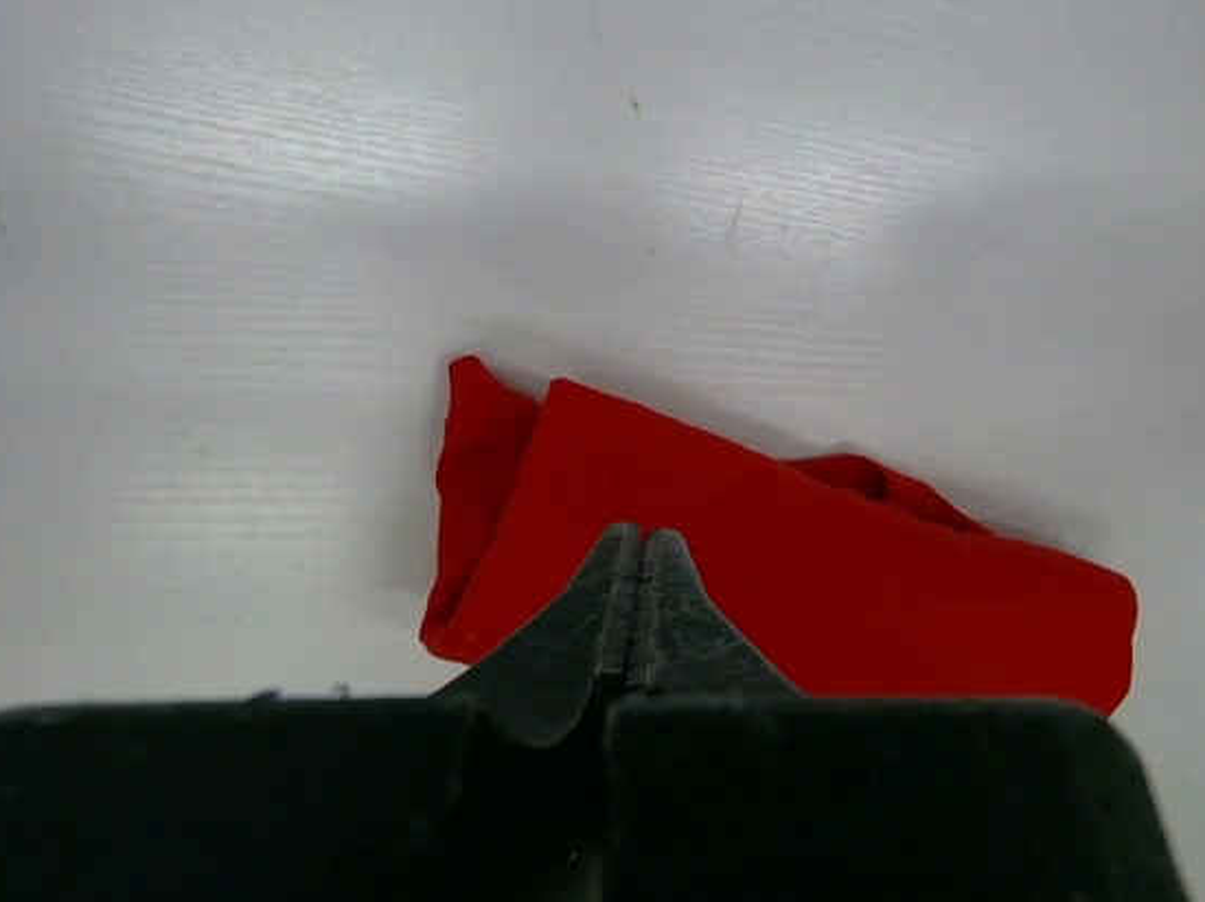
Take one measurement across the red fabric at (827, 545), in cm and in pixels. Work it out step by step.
True size ≈ 24.7 cm
Edges: (440, 507), (1120, 575)
Apparent size = sqrt((1120 - 440)^2 + (575 - 507)^2) = 683 px
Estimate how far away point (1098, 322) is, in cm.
33.0
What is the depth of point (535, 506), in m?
0.245
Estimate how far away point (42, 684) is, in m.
0.270
